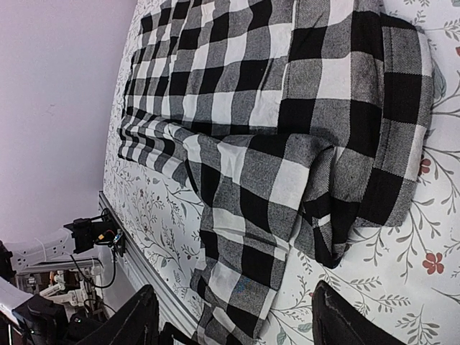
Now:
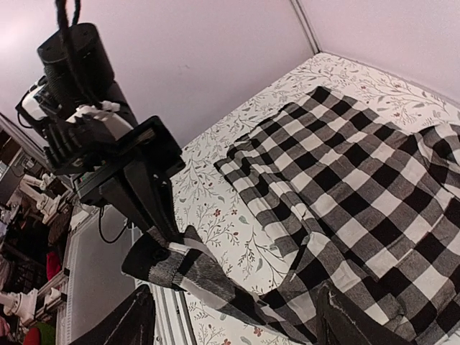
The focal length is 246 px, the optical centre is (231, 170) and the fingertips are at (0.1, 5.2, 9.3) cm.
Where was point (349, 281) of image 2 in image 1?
[236, 159]
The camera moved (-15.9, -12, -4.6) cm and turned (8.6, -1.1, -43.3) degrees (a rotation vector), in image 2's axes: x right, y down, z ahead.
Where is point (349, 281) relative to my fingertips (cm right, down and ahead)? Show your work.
Match in image 1: (236, 159)
Lens distortion: too large to triangulate
Depth ≈ 28.4 cm
Right of the camera ≈ 16.1 cm
Down from the camera ≈ 15.0 cm
From the fingertips = (right, down, depth) − fingertips = (16.1, 15.0, 28.4) − (0.1, 5.2, 9.3) = (16.0, 9.8, 19.1) cm
Between the fingers? no
